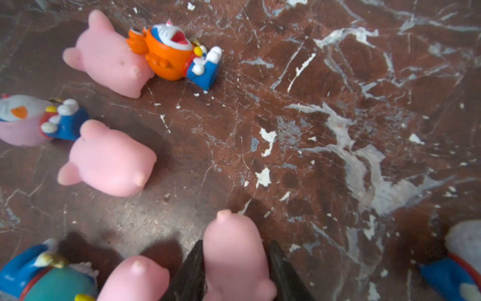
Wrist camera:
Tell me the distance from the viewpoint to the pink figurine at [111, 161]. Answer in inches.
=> 3 inches.
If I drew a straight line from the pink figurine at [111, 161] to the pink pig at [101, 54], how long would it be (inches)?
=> 2 inches.
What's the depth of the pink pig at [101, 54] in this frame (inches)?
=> 4 inches.
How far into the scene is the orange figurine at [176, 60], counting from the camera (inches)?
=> 4 inches.
